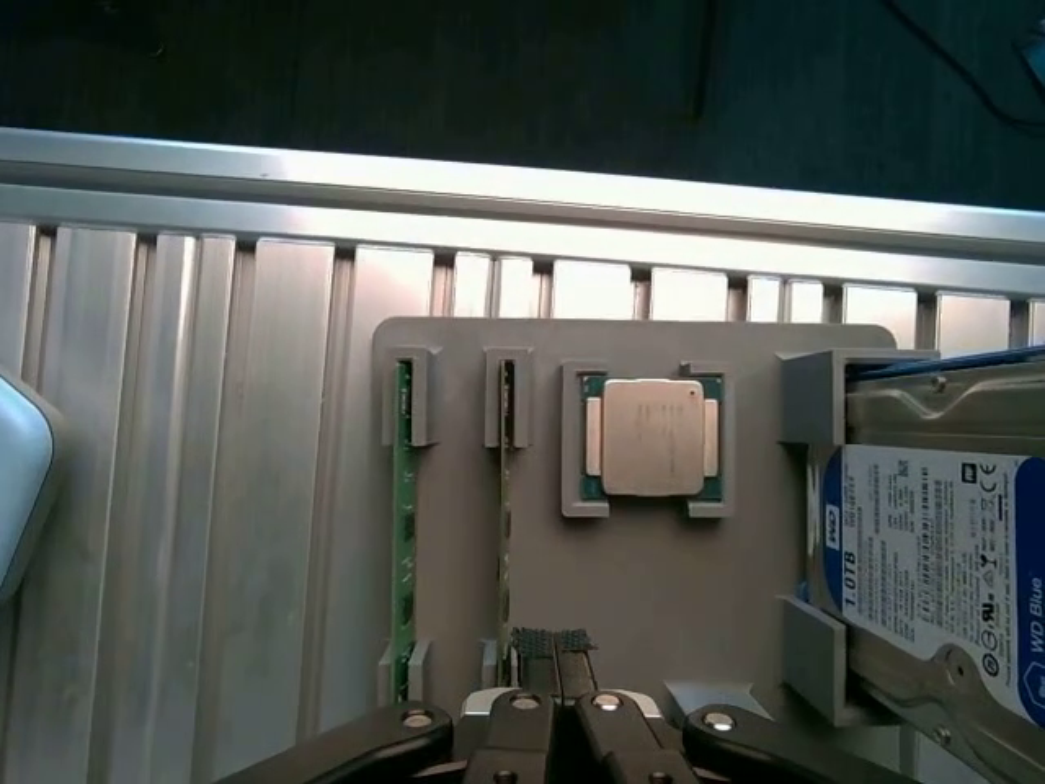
1. How much is the width of the square silver processor located at (650, 417)? Report lengths in centimeters.
3.7 centimeters
2. Which one is closer to the lens, the square silver processor located at (650, 417) or the hard drive located at (926, 510), in this image?
the hard drive
